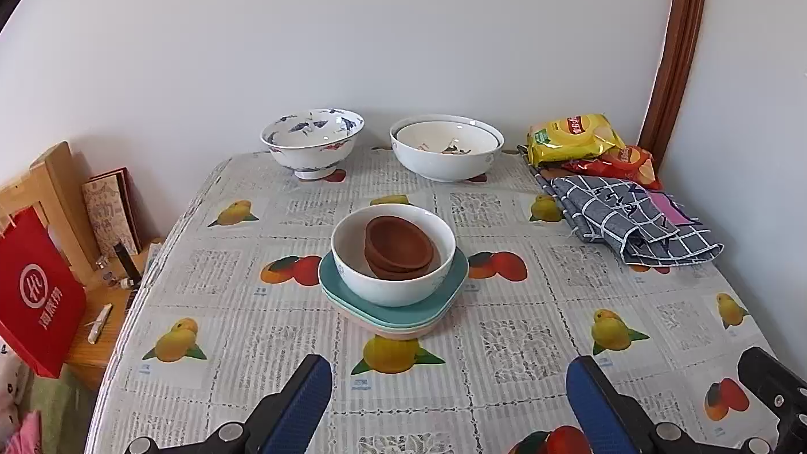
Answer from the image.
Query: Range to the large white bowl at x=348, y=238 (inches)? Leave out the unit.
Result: 13.6
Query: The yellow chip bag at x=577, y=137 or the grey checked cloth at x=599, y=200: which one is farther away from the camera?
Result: yellow chip bag
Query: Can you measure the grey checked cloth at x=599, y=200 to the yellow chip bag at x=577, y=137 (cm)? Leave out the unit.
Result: 18.4
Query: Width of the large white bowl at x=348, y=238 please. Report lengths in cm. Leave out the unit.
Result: 11.8
